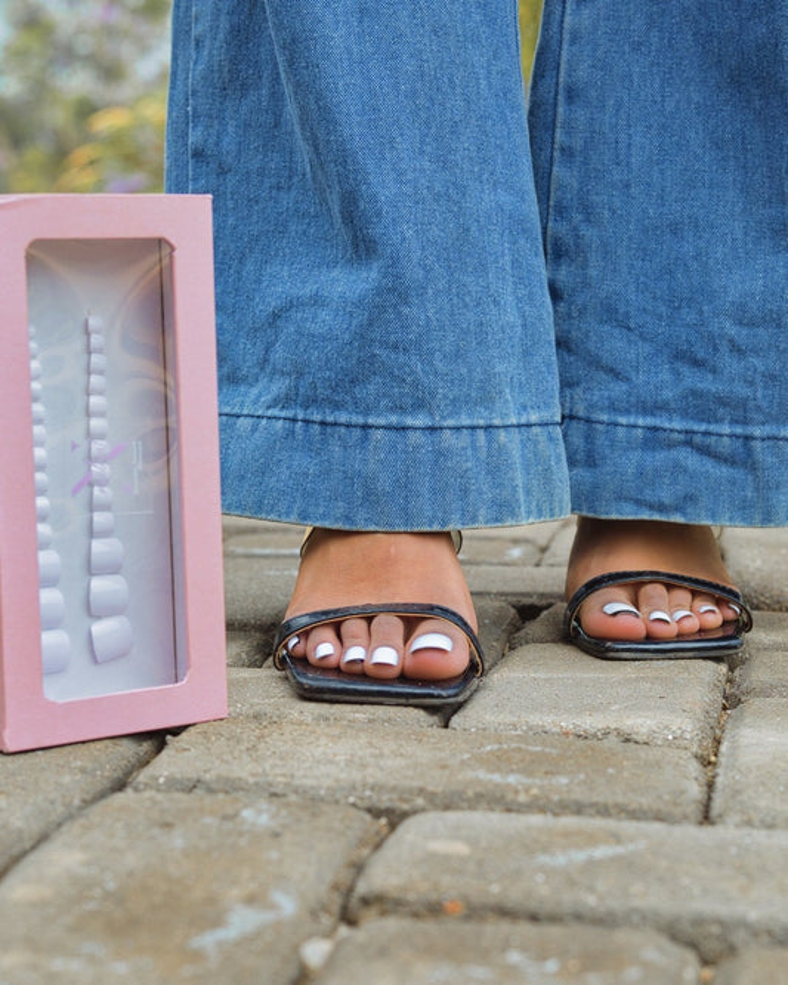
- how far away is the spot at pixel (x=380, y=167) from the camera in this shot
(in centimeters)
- 90.8 centimeters.
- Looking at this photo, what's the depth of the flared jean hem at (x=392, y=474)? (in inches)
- 36.0 inches.
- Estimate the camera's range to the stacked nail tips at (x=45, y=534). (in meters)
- 0.835 meters.
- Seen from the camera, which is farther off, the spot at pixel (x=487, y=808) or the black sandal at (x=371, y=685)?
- The black sandal at (x=371, y=685).
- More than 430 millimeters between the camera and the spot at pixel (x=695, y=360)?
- Yes.
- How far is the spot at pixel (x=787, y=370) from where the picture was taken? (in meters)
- 0.987 meters.
